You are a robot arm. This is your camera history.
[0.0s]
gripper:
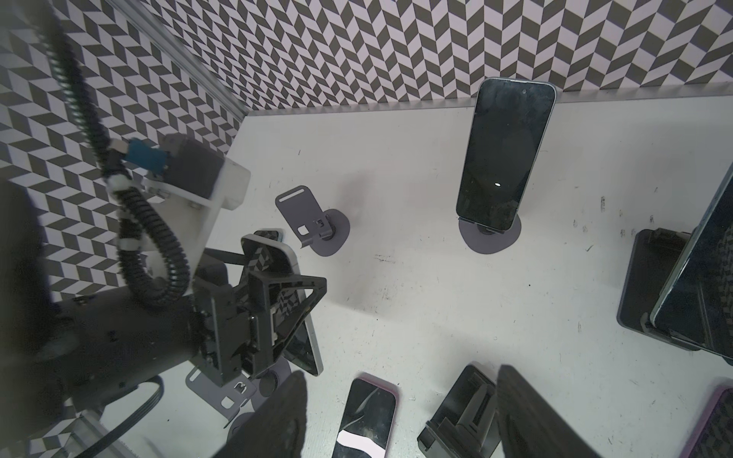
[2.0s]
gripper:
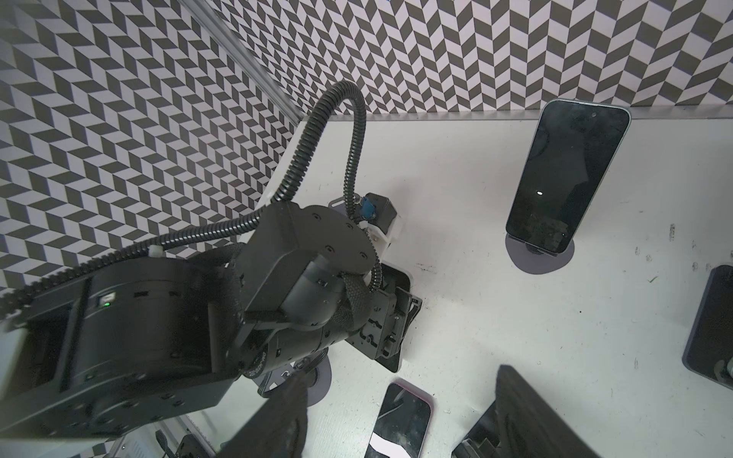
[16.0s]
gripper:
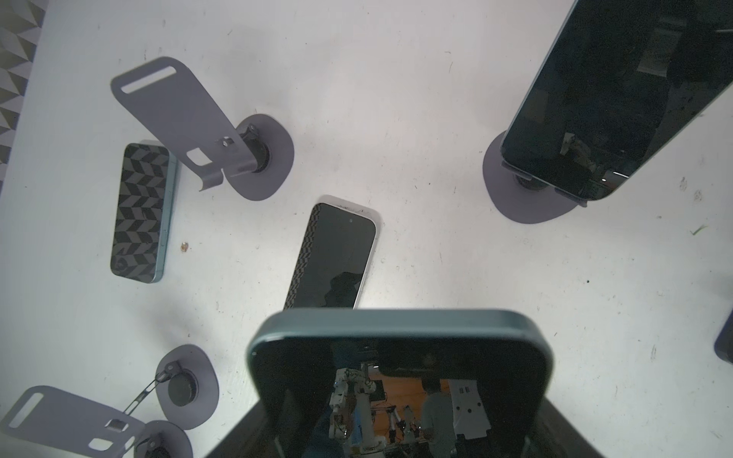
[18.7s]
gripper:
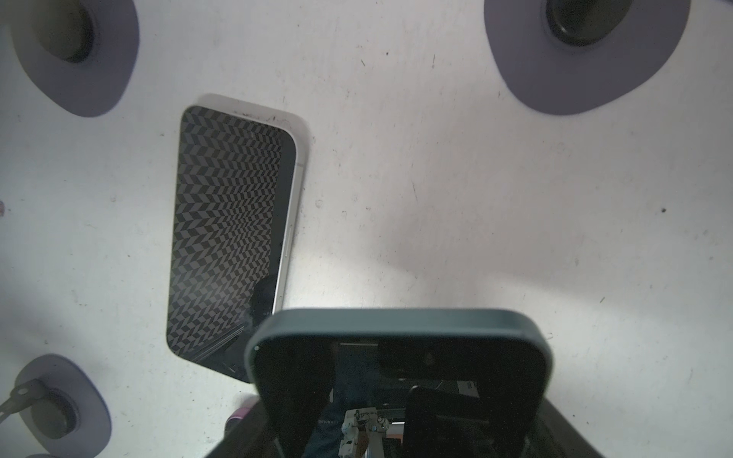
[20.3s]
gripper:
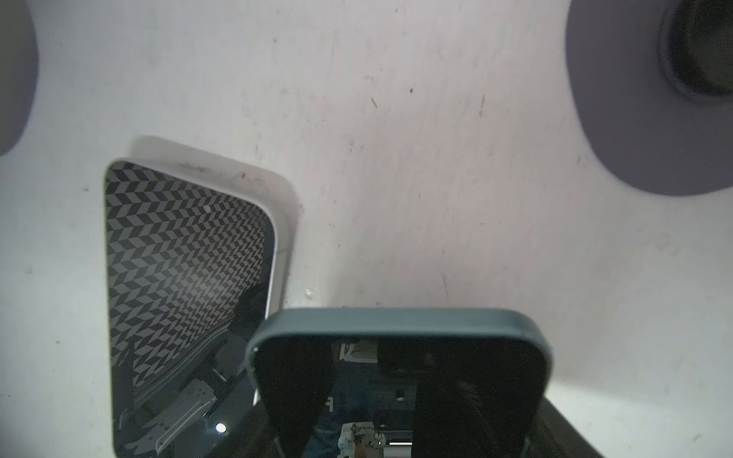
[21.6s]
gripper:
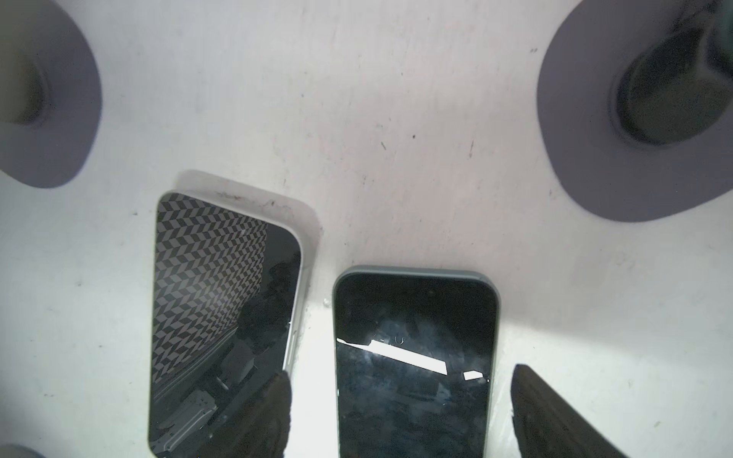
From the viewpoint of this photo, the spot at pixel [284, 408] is 3.4in away.
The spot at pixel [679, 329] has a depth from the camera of 4.3in.
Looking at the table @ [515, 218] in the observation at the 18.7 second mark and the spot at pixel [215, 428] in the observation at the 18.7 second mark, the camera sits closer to the table @ [515, 218] in the observation at the 18.7 second mark.
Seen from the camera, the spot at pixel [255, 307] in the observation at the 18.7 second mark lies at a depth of 6.2in.
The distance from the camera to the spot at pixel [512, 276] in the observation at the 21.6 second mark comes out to 4.4in.
